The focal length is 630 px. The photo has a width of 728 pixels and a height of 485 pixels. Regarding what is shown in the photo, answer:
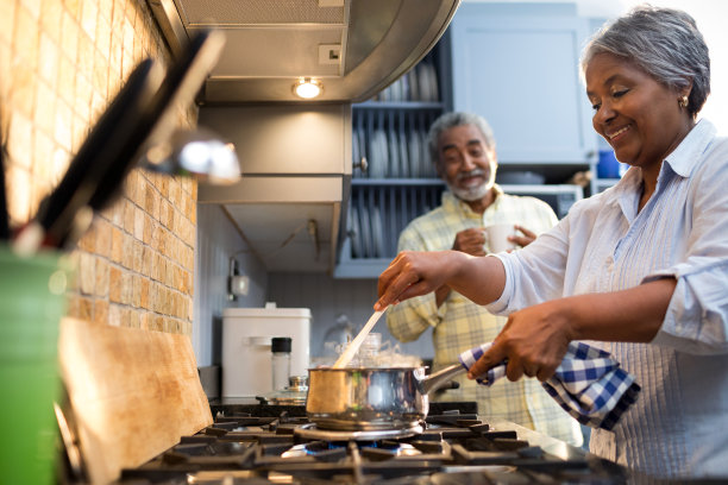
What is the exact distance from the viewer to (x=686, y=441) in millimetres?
885

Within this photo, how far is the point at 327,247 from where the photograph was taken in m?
2.47

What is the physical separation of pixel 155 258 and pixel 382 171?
6.41ft

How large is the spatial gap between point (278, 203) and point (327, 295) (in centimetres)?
168

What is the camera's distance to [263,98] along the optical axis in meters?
1.48

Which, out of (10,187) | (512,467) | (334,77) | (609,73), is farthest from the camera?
(334,77)

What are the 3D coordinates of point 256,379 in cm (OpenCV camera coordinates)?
(-30, 38, 176)

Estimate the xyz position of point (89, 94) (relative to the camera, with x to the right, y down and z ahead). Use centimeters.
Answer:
(-32, -17, 75)

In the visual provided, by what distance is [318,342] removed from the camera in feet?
10.5

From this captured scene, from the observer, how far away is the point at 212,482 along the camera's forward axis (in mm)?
587

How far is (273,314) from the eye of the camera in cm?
179

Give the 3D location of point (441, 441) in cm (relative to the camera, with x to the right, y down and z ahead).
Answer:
(10, 26, 83)

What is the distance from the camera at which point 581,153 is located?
106 inches

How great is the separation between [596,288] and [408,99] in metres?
2.11

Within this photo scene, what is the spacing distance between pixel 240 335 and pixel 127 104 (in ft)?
4.21

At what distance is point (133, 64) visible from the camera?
921 millimetres

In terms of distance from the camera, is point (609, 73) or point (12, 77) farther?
point (609, 73)

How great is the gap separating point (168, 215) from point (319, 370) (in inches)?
18.0

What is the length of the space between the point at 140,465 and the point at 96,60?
48 centimetres

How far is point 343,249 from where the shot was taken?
8.96 feet

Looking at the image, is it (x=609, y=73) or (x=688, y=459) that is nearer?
(x=688, y=459)

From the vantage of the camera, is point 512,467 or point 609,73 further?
point 609,73

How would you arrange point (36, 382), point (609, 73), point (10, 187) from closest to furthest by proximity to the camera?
point (36, 382), point (10, 187), point (609, 73)
